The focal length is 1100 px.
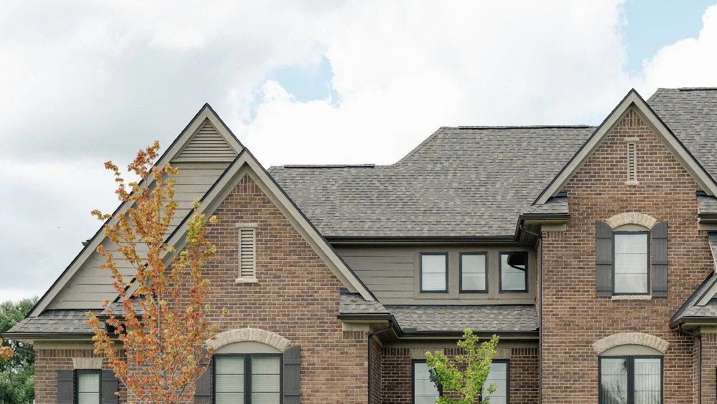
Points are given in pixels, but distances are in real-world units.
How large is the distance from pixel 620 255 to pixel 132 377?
41.6 feet

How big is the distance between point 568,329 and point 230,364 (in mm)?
7952

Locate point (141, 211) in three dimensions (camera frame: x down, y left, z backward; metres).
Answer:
(0.15, 3.48, -17.88)

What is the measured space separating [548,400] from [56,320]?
39.4 ft

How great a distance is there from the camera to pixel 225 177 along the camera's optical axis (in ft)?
81.5

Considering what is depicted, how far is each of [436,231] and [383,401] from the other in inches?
180

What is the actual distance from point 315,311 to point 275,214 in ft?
7.67

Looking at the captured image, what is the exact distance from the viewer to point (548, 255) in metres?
26.1

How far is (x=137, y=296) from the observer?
78.2 ft

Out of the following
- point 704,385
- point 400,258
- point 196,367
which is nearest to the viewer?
point 196,367

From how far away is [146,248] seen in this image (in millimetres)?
29053

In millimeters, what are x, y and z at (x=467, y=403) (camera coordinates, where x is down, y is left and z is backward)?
(4511, -2451, -24469)

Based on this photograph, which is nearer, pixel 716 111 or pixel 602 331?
pixel 602 331

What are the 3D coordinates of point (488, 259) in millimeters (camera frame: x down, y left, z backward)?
(1500, -3422, -28827)

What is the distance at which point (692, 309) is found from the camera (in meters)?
23.8

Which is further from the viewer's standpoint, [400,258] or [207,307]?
[400,258]

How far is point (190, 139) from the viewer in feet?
93.3

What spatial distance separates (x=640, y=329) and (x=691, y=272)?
1.82 metres

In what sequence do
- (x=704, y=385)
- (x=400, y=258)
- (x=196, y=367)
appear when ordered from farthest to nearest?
(x=400, y=258) → (x=704, y=385) → (x=196, y=367)

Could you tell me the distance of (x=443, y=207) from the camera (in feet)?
97.0

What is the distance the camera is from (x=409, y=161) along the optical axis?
32.0 m

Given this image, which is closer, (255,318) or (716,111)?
(255,318)

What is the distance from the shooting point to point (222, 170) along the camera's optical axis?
28428 mm
